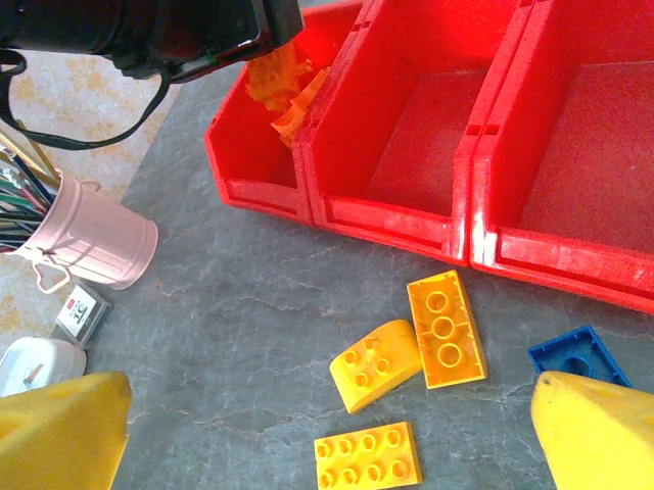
Suppose the picture is mirrored top-to-bottom. Is the yellow brick seen at x=384, y=357 then to the right or left of the blue brick seen at x=577, y=352?
Answer: left
In the camera image, which way should you move to go from the blue brick seen at x=577, y=352 toward the yellow brick seen at x=384, y=357, left or right?
Answer: left
